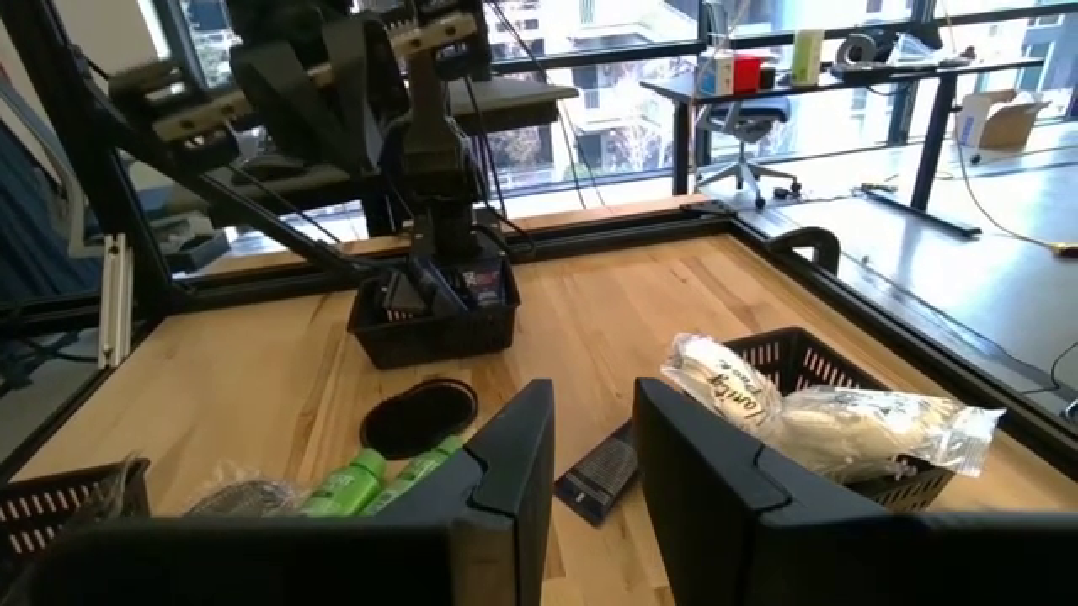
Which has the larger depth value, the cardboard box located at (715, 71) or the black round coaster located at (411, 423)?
The more distant is the cardboard box.
